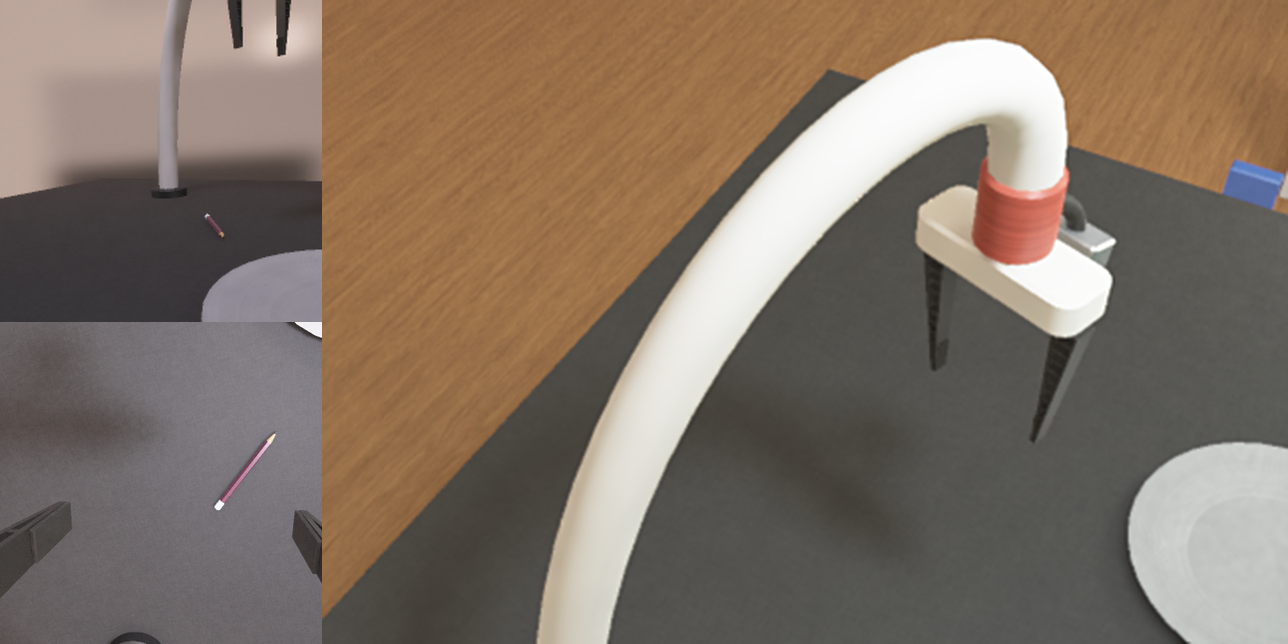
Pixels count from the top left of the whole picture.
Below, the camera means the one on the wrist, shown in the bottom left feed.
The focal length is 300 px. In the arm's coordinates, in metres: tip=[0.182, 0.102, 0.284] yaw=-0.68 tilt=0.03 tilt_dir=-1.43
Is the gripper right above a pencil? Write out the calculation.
Pencil: pixel (245, 472)
Going straight down, the gripper lands at: (195, 430)
Error right in the picture ≈ 0.064 m
Error up in the picture ≈ -0.051 m
Picture right, in the arm's axes = (cos(yaw), sin(yaw)) = (cos(-0.68), sin(-0.68)) = (0.778, -0.629)
Picture up, in the arm's axes = (-sin(yaw), cos(yaw)) = (0.629, 0.778)
Move = error right × picture right + error up × picture up = 0.064 × (0.778, -0.629) + (-0.051) × (0.629, 0.778) = (0.018, -0.080) m
Goal = tip + move = (0.182, 0.102) + (0.018, -0.080) = (0.200, 0.022) m
Distance to move = √(0.018² + (-0.080)²) = 0.082 m
Lined up (within 0.02 m)? 0.082 ≥ 0.02, so no
